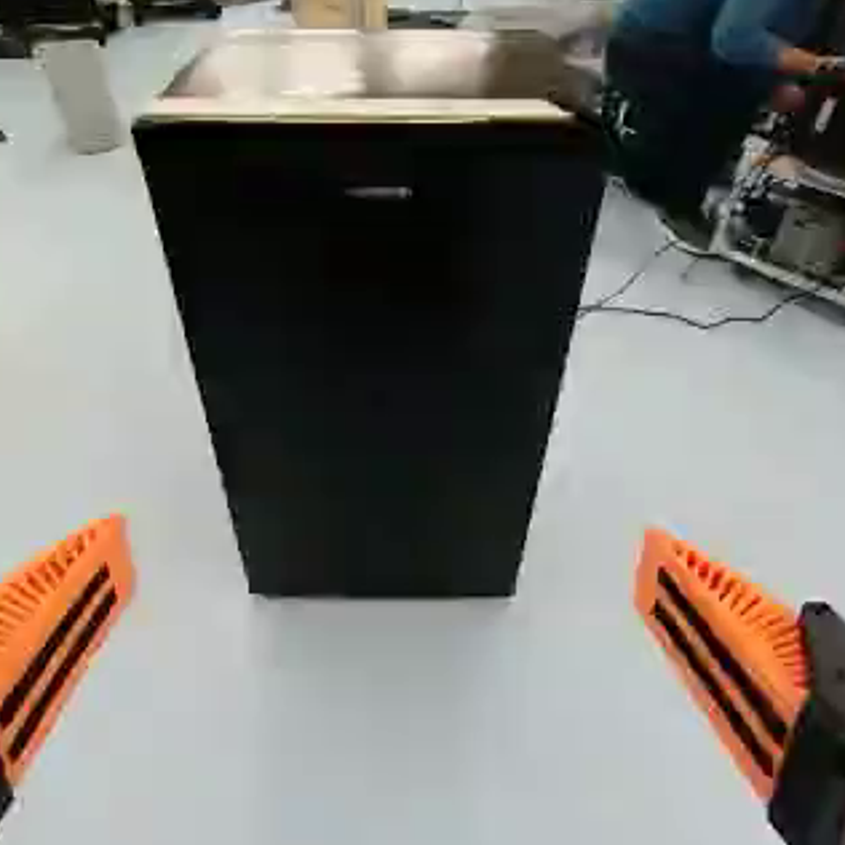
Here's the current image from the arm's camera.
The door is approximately forty-three centimetres in width.
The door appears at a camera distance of seventy-five centimetres.
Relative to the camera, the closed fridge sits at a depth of fifty-eight centimetres.
